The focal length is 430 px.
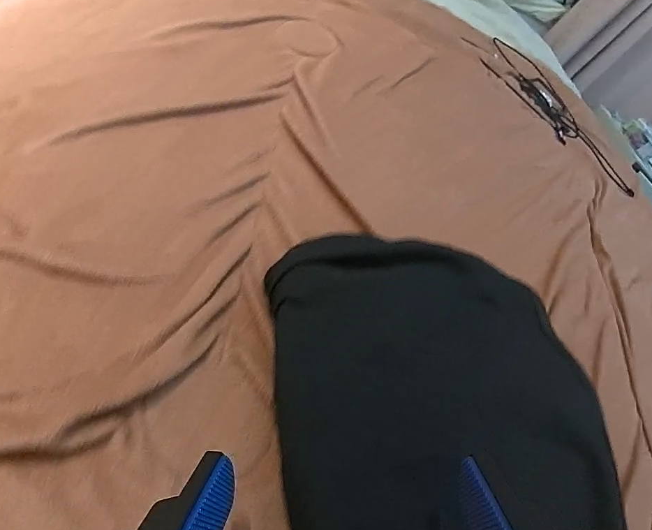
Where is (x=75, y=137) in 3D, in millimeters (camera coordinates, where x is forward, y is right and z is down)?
(218, -145, -81)

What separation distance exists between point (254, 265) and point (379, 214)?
0.334ft

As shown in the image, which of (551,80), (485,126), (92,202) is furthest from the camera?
(551,80)

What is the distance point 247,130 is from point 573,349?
0.982ft

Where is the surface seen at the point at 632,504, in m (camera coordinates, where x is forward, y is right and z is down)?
(0.250, 0.254, 0.183)

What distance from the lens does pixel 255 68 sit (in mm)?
323

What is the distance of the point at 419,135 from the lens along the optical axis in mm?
367

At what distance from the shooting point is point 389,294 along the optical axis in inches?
8.16

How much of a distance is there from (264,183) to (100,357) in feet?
0.471

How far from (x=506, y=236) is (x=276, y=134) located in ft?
0.668

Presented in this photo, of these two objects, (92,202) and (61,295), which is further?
(92,202)

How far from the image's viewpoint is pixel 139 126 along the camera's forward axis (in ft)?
0.801

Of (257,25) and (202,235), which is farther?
(257,25)

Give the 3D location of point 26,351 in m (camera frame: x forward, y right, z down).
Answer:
(0.145, -0.123, 0.029)

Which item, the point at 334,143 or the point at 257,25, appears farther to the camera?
the point at 257,25

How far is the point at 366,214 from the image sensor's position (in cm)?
28.1

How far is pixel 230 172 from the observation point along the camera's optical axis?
25.4 centimetres

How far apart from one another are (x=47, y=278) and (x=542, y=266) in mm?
363

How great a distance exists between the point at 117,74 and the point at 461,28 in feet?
1.952

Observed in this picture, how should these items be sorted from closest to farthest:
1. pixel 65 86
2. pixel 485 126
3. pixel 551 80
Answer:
pixel 65 86
pixel 485 126
pixel 551 80

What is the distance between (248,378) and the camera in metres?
0.186

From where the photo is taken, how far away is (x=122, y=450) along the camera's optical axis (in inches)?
5.65

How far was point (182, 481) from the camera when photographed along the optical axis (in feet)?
0.485
